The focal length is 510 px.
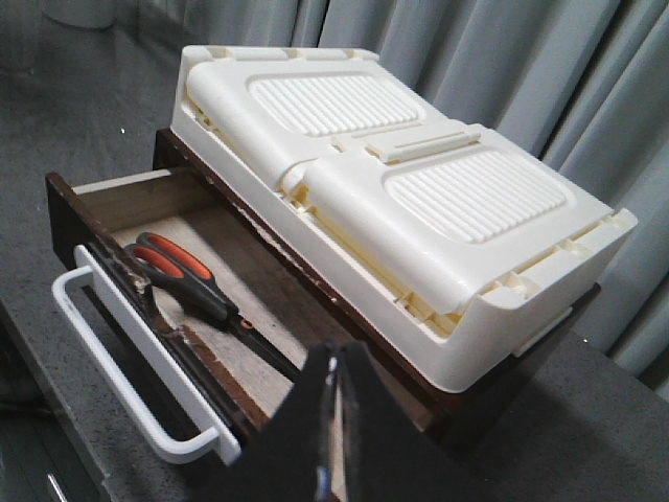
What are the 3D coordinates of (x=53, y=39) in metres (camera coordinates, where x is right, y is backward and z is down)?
(-0.556, -1.008, -0.392)

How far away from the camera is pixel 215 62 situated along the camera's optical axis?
0.43 m

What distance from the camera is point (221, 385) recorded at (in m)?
0.28

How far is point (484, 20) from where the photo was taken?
737 mm

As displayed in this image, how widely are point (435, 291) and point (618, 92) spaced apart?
1.640 feet

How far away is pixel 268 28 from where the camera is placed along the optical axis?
1062mm

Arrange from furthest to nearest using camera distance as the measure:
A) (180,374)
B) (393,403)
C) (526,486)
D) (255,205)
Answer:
1. (526,486)
2. (255,205)
3. (180,374)
4. (393,403)

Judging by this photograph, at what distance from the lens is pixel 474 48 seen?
0.76 m

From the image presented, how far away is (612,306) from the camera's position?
0.71 metres

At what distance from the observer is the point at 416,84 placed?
0.87 meters

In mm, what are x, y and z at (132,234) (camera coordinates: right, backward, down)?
(-180, -449, -5)

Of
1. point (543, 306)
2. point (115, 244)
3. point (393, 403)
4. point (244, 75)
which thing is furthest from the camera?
point (244, 75)

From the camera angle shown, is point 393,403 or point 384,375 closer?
point 393,403

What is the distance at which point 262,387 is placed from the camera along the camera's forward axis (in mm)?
370

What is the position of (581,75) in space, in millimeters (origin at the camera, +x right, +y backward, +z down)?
(322, -685, -218)

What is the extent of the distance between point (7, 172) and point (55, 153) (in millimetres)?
75

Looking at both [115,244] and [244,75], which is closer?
[115,244]

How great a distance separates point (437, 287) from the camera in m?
0.29

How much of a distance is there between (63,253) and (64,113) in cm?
50.2

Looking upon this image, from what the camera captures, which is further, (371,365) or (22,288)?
(22,288)

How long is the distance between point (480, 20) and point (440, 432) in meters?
0.63

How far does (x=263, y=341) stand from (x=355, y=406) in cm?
31.6

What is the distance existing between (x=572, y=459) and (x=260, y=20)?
962 mm
